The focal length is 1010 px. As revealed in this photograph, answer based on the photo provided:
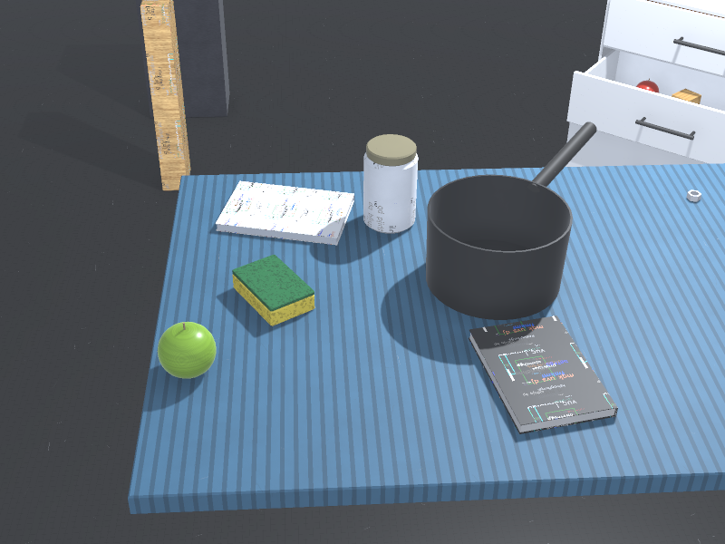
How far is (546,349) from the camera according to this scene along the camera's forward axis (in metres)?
1.312

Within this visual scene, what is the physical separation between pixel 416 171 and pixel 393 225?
0.089m

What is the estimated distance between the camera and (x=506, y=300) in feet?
4.478

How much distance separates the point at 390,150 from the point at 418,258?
0.165 metres

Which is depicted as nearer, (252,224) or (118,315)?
(252,224)

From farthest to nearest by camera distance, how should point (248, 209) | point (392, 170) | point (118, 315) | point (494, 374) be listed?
point (118, 315), point (248, 209), point (392, 170), point (494, 374)

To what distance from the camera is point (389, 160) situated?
147.9cm

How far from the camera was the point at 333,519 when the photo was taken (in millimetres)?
2201

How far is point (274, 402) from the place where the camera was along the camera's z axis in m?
1.250

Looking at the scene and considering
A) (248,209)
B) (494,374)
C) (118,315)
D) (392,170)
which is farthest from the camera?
(118,315)

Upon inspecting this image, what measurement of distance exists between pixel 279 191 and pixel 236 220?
10.6 centimetres

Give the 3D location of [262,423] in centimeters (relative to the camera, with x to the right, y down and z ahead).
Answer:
(-12.1, 18.3, 121.9)

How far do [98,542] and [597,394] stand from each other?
1308 mm

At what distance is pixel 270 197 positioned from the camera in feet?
5.295

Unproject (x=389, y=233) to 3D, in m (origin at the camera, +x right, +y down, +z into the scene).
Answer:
(0.041, -0.059, 1.556)

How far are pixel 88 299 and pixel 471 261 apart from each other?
1.747m

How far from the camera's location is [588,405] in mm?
1227

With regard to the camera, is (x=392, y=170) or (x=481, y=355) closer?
(x=481, y=355)

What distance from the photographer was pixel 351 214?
5.249 ft

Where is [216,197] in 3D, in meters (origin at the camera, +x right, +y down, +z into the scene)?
(-0.237, -0.121, 1.638)

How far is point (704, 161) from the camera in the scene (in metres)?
2.534

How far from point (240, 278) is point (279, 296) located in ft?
0.227

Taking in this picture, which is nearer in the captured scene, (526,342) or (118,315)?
(526,342)
